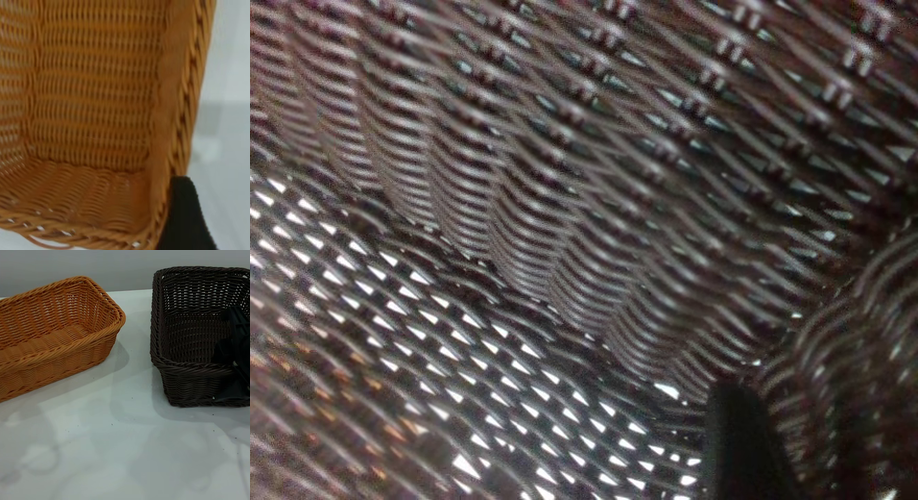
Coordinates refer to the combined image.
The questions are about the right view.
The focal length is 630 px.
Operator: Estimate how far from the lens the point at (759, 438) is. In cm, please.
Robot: Depth: 10cm.
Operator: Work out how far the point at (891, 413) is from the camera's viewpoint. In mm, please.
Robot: Maybe 125mm.
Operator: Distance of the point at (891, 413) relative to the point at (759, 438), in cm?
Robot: Estimated: 4cm.
